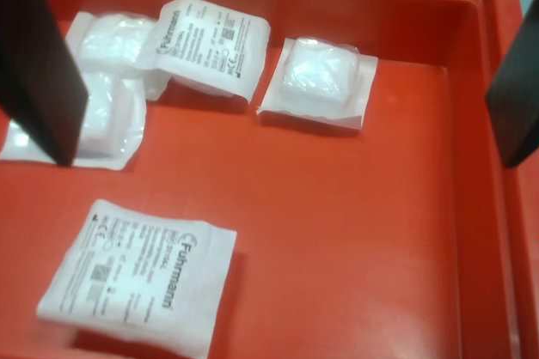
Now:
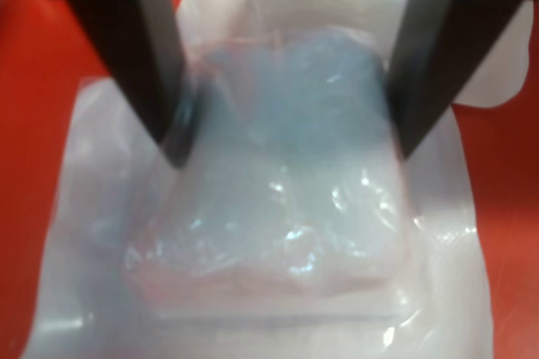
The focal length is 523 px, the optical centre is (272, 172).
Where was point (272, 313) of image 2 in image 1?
[78, 155]
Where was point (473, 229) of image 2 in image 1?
[142, 135]
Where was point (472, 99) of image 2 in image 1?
[150, 99]
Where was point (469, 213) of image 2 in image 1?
[142, 130]
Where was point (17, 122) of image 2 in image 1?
out of view
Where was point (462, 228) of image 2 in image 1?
[139, 134]
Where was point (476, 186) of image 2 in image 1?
[147, 124]
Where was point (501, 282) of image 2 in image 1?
[148, 148]
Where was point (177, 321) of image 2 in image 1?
[48, 159]
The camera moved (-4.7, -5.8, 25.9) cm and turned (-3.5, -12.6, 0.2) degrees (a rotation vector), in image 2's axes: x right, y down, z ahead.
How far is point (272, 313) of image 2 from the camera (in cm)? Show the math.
Same point in image 1: (78, 155)
Lens distortion: small
With the camera's turn undone = (78, 155) rotated by (3.5, 12.6, -0.2) degrees = (200, 125)
Disparity in y = 125 - 313 = -188 px
Pixels from centre = 125 - 172 = -47 px
Depth = (focal length * move down - pixels from centre * move ahead) / disparity = (523 * (-5.8) - (-47) * 25.9) / (-188) = (-3033.4 - (-1217.3)) / (-188) = -1816.1 / (-188) = 9.7 cm
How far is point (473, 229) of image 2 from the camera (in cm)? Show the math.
Same point in image 1: (142, 135)
Lens distortion: small
With the camera's turn undone = (142, 135) rotated by (3.5, 12.6, -0.2) degrees = (259, 104)
Disparity in x = 259 - 473 = -214 px
Pixels from centre = 259 - 272 = -13 px
Depth = (focal length * move right - pixels from centre * move ahead) / disparity = (523 * (-4.7) - (-13) * 25.9) / (-214) = (-2458.1 - (-336.7)) / (-214) = -2121.4 / (-214) = 9.9 cm
